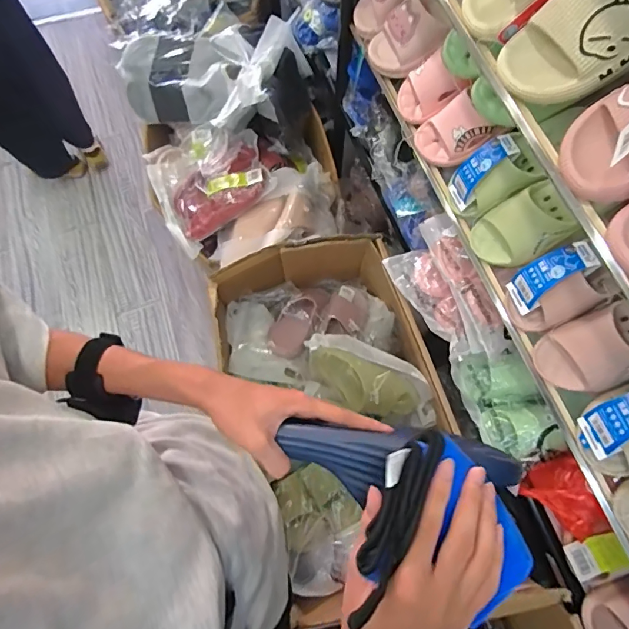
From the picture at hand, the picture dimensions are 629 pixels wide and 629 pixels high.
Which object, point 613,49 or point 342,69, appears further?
point 342,69

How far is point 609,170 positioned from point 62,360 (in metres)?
0.589

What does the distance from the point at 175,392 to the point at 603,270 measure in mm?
611

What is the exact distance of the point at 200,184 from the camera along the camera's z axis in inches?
45.50

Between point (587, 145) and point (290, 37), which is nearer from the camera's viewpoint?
point (587, 145)

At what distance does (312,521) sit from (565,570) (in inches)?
18.81

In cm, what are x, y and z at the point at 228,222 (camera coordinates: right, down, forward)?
(-23.0, -25.2, 116.2)

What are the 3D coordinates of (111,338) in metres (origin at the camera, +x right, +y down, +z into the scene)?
(-0.211, 0.022, 0.467)

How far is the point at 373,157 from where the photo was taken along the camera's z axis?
1.005 meters

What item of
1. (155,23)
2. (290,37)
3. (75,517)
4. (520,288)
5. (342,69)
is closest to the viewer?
(75,517)

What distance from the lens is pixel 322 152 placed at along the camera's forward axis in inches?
51.08

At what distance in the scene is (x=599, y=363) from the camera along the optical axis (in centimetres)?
61.5

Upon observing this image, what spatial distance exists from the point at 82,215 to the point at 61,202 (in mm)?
111

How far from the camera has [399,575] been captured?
1.090 ft

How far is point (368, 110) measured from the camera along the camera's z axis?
103.6 cm

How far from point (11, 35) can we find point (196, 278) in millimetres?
968

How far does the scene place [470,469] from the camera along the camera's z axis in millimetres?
369

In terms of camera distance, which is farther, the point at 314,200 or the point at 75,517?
the point at 314,200

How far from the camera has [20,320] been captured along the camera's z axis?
0.435m

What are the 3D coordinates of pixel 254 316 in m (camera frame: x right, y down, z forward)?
(-0.148, -0.002, 1.099)

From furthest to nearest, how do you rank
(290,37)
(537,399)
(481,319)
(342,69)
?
(290,37) → (342,69) → (537,399) → (481,319)

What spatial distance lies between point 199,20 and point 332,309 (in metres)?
1.065

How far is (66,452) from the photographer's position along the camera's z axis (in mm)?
326
